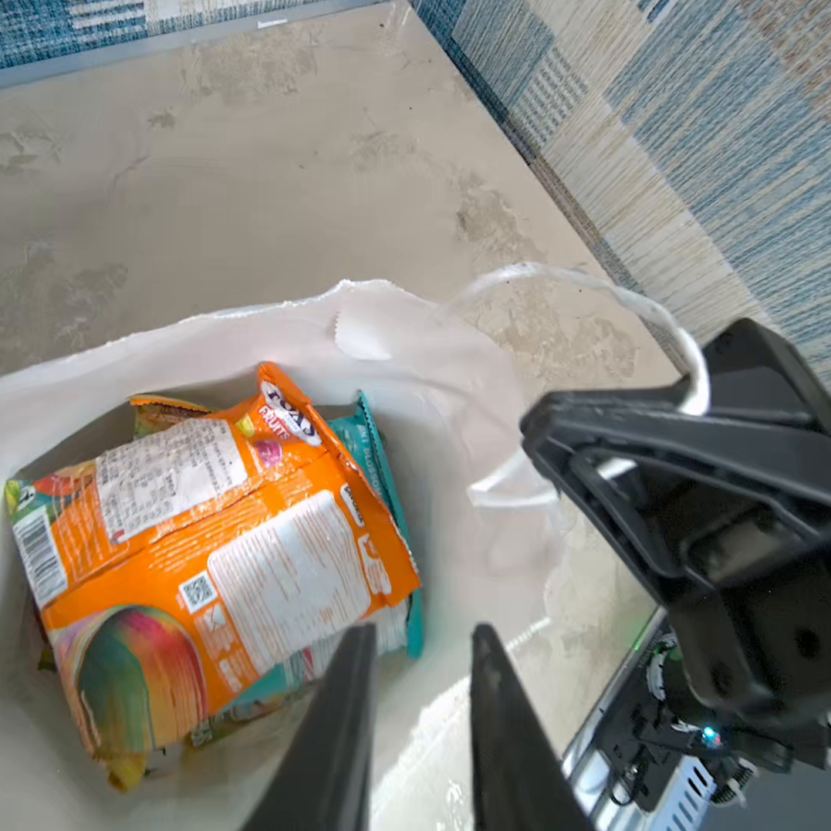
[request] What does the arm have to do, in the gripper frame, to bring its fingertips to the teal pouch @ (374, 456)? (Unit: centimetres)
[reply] 2.3 cm to the left / 9.0 cm down / 17.6 cm forward
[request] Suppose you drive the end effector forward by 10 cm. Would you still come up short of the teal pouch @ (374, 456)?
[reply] Yes
